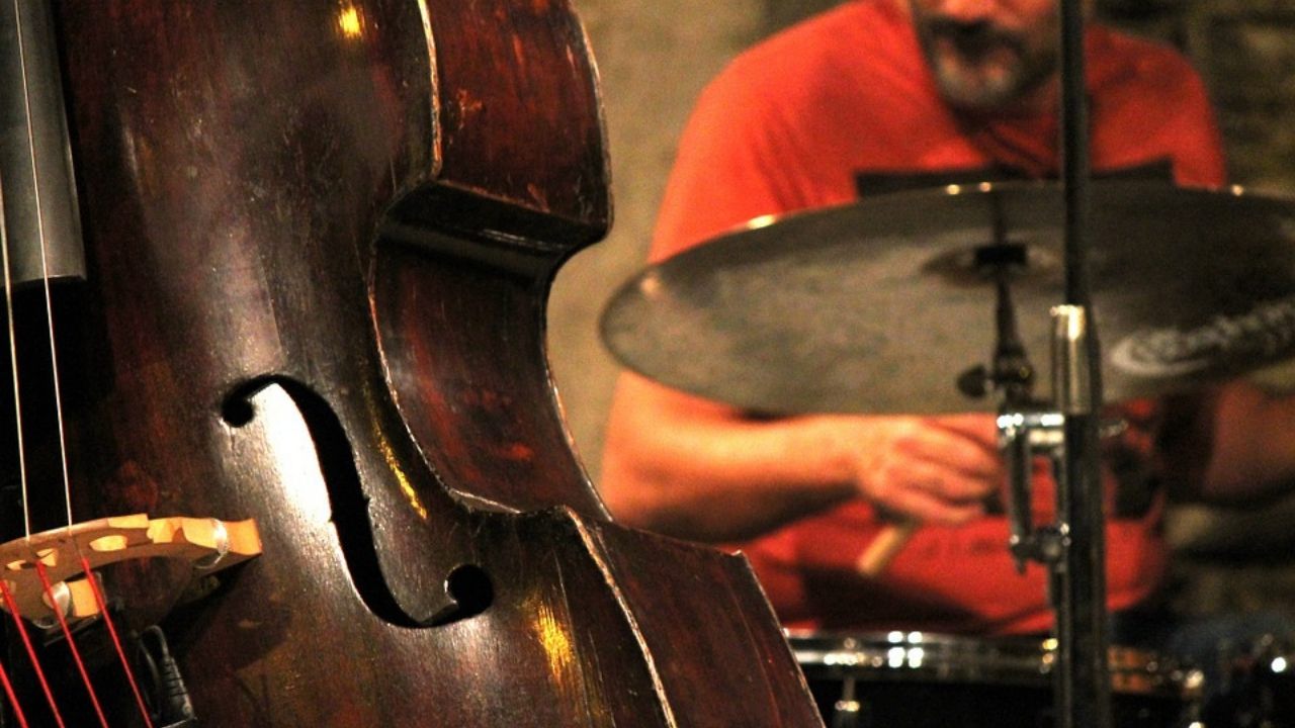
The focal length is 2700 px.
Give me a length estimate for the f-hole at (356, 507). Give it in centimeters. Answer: Around 17.1cm.
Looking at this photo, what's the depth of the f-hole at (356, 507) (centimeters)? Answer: Around 148.8cm.
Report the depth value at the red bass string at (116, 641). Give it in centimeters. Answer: Around 145.0cm.
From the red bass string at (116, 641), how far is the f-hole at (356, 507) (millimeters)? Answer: Around 148mm.
